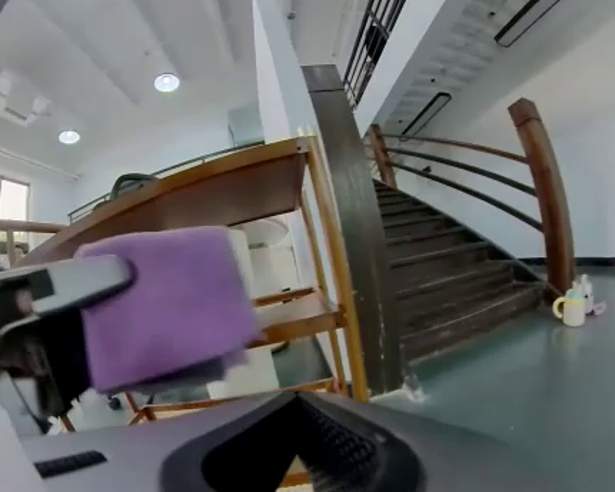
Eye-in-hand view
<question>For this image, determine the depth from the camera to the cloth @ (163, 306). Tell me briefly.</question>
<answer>The camera is separated from the cloth @ (163, 306) by 15 centimeters.</answer>
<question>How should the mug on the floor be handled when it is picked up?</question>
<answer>It should be grasped firmly by its handle or body and kept upright in case it contains liquid.</answer>
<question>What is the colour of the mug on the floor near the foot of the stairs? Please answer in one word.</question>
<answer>Yellow</answer>
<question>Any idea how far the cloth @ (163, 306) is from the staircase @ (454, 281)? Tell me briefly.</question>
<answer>The cloth @ (163, 306) and the staircase @ (454, 281) are 131 centimeters apart.</answer>
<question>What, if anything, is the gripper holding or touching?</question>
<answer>A gripper at the left of the view appears to be holding a purple cloth.</answer>
